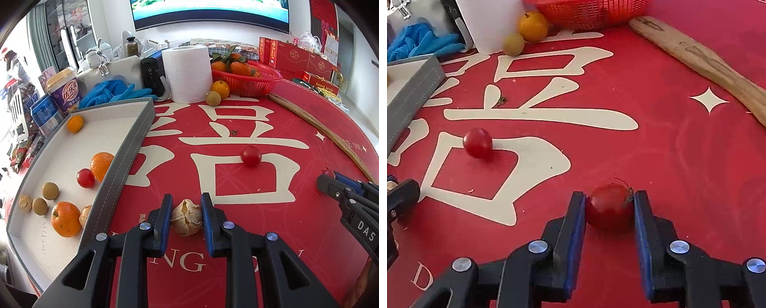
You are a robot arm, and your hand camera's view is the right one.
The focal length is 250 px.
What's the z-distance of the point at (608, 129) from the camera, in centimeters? About 16.5 centimeters from the camera.
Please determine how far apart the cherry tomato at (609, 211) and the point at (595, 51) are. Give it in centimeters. Straight line: 16.7 centimeters.
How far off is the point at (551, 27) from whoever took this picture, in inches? Maybe 11.0 inches.
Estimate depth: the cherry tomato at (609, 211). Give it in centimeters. Looks like 11.2 centimeters.
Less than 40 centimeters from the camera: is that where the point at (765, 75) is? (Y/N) Y
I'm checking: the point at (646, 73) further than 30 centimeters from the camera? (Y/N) N
